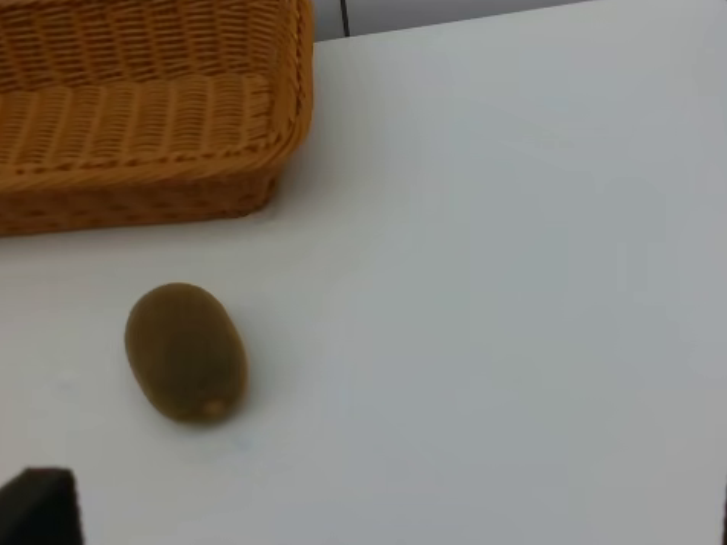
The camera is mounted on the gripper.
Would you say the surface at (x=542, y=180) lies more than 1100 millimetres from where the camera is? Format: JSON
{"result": false}
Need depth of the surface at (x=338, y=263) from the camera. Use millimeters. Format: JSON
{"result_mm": 525}
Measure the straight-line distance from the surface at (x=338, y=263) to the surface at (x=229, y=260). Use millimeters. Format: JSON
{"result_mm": 64}
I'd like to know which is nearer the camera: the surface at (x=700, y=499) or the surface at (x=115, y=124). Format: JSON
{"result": "surface at (x=700, y=499)"}
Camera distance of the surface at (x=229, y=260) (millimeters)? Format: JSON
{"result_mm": 533}
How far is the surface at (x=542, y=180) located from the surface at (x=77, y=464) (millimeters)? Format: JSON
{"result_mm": 312}
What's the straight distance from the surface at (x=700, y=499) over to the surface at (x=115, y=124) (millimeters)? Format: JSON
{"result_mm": 444}
